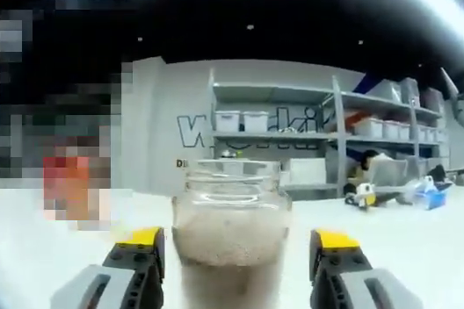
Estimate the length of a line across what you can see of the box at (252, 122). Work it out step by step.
True size: about 25.2 cm
Edges: (244, 122), (267, 122)
Size in the image = 267 - 244 = 23 px
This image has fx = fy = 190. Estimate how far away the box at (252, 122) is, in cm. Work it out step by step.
Depth = focal length * true size / size in the image = 190 * 25.2 / 23 = 208.2 cm
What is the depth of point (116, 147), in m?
2.411
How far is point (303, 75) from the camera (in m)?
2.672
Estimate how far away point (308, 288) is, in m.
0.177
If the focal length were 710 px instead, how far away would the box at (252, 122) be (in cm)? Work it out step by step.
Depth = focal length * true size / size in the image = 710 * 25.2 / 23 = 777.9 cm
